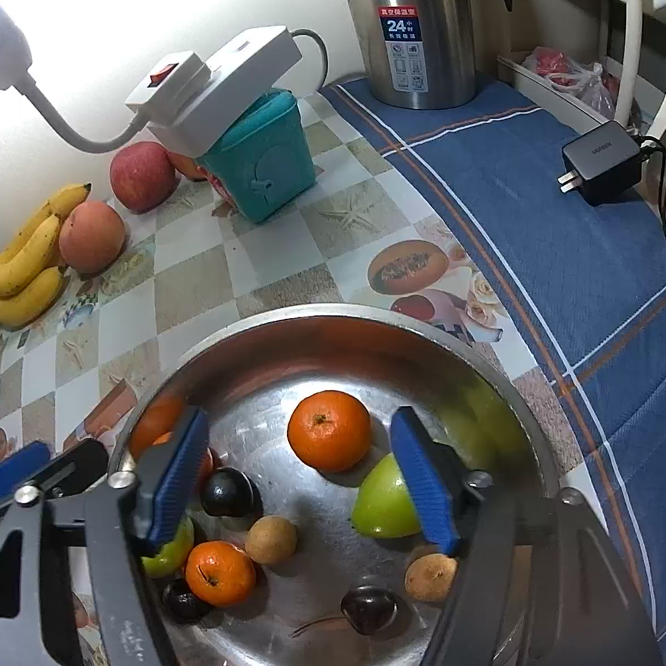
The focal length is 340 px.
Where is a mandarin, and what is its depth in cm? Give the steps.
Pixel: (330, 430)
Endpoints: (294, 410), (368, 453)
Span in pixels = √((368 − 294)² + (453 − 410)²) = 86 px
True span ≈ 4.0 cm
Depth = focal length × true span / span in pixels = 340 × 4.0 / 86 = 15.8 cm
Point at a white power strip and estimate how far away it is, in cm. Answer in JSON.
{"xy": [215, 80], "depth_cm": 16.7}
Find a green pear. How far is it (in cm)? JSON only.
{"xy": [383, 504], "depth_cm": 12.4}
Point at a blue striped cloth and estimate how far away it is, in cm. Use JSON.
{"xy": [550, 231], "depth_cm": 18.6}
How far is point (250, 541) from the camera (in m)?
0.140
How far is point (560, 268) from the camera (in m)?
0.172
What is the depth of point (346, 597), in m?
0.122
